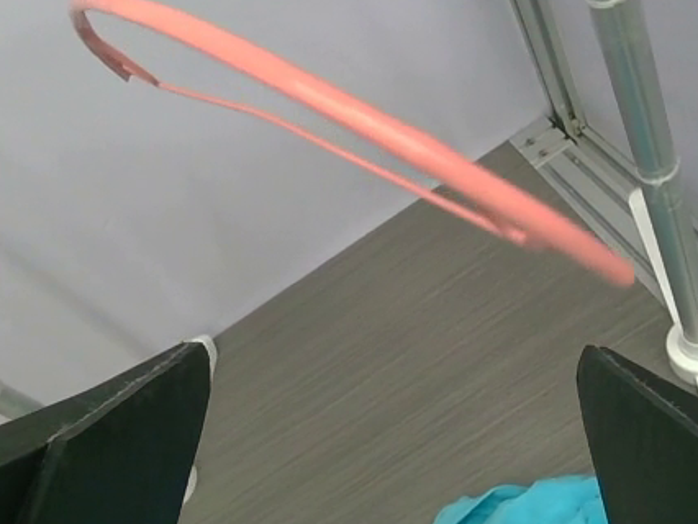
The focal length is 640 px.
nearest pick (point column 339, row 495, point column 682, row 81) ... point column 682, row 81
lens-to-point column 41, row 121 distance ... 639 mm
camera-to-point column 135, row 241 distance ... 751 mm
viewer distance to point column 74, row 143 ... 662 mm
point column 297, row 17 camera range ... 650 mm
